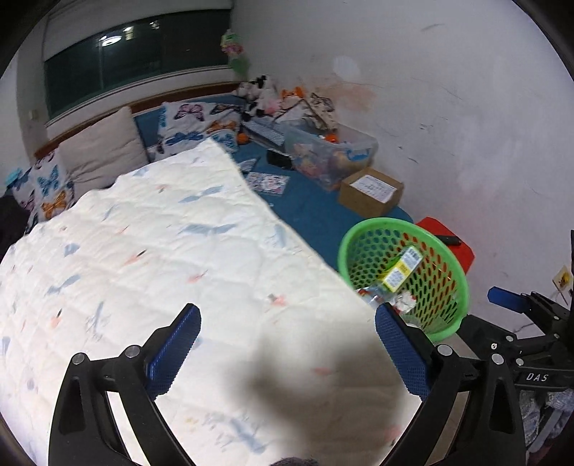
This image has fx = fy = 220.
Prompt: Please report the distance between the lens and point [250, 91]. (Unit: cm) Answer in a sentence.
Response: The distance from the camera to point [250, 91] is 134.4 cm.

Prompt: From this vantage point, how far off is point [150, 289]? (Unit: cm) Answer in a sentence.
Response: Point [150, 289] lies at roughly 24.2 cm from the camera.

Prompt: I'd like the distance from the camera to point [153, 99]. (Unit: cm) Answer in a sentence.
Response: The z-distance from the camera to point [153, 99] is 123.4 cm.

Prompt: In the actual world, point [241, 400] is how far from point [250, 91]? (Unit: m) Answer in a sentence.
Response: A straight line from point [241, 400] to point [250, 91] would be 1.754 m long.

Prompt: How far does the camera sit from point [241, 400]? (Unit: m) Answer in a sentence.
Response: Point [241, 400] has a depth from the camera of 0.166 m.

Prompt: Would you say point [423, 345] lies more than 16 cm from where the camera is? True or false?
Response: False.

